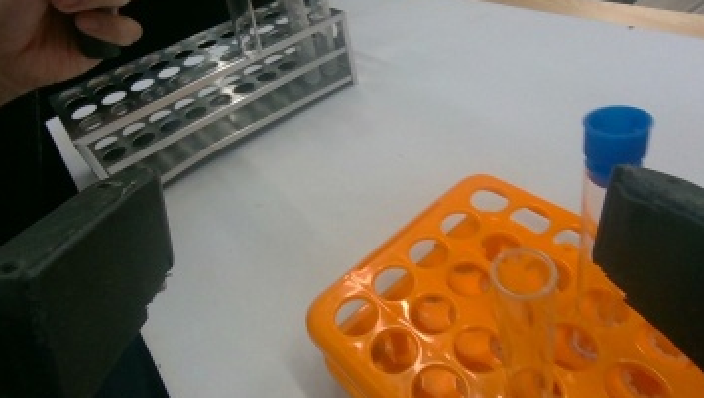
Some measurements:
The blue-capped tube at [615, 145] — depth? I need it in centimeters. Answer in JSON.
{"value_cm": 11.1}
What is the distance between the camera and the orange rack at [405, 343]? I need it in centimeters. Answer in JSON.
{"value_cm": 17.1}
Identify the one closer to the camera: point [332, 339] or point [254, 248]. Answer in JSON.
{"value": "point [332, 339]"}
If I'm looking through this camera, how far away is point [560, 107]? I need it in centimeters. Answer in JSON.
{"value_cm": 34.1}
Of point [621, 179] and point [417, 347], is the latter farther from the camera? Answer in JSON.
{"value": true}
